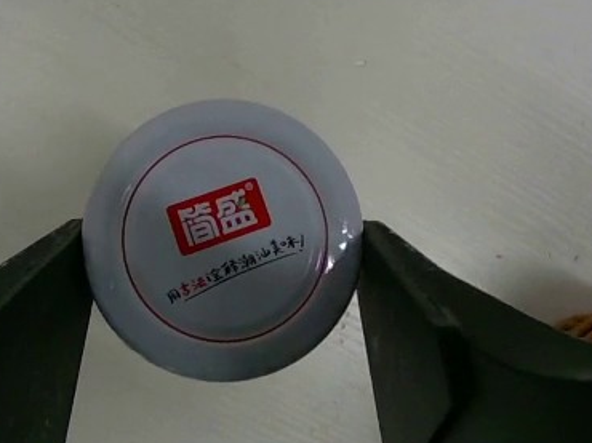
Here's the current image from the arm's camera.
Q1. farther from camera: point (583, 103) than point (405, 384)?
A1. yes

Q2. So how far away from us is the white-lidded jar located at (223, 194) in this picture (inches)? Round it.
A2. The camera is 5 inches from the white-lidded jar located at (223, 194).

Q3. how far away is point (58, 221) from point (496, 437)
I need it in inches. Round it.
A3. ~7 inches

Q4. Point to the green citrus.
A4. I can't tell, because I don't see any green citrus.

